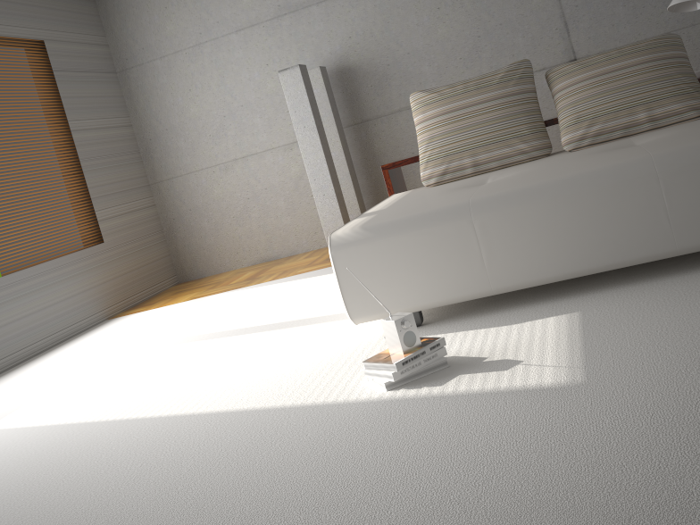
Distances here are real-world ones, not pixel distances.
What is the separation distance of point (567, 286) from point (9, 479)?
8.17 feet

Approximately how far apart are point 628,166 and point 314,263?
13.0 ft

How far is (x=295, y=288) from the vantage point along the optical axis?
5831 millimetres

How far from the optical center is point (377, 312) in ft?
11.9

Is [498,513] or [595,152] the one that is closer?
[498,513]

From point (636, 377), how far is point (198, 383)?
2.14 metres

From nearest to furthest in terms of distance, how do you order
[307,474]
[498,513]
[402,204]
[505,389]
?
[498,513] → [307,474] → [505,389] → [402,204]

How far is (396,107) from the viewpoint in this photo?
7.40m

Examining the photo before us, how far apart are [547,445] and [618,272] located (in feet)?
5.73

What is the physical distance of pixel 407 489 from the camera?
2081 mm

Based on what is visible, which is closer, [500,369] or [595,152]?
[500,369]

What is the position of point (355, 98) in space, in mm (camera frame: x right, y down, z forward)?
(56, -1576, 7492)

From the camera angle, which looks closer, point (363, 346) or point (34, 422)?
point (363, 346)

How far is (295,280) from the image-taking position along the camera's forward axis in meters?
6.21

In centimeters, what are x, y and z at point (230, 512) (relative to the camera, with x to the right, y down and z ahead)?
(-33, 69, 225)

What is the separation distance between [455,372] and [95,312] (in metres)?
4.85

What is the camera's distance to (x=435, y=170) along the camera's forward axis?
4703 mm

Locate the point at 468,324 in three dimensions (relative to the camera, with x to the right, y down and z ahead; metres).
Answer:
(0.52, 0.27, 3.49)

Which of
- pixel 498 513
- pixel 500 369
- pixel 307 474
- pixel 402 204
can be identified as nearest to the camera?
pixel 498 513

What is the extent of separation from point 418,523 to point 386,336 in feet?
3.80

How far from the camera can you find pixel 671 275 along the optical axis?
3339mm

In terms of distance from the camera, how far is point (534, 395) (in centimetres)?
246

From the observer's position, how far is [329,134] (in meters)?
7.27
